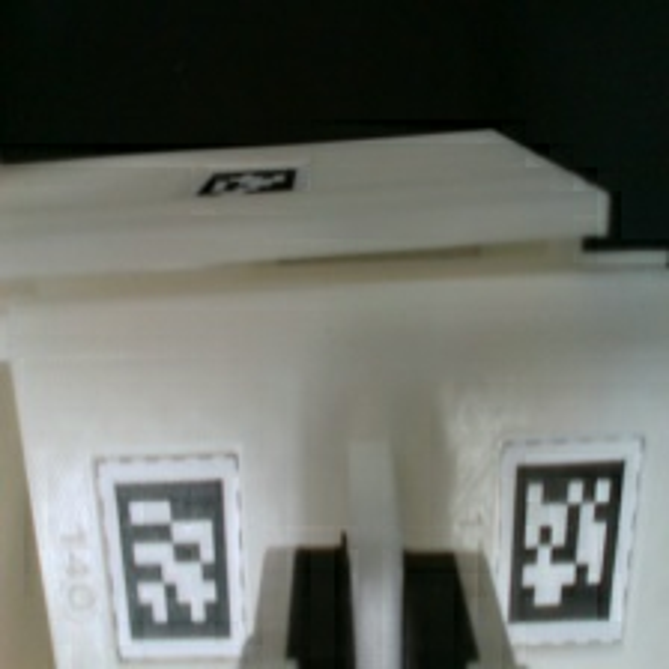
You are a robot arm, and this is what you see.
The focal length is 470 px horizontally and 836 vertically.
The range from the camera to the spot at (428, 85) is 13 cm.
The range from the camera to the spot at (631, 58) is 13 cm.
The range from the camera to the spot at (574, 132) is 13 cm.
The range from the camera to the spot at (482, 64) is 13 cm.
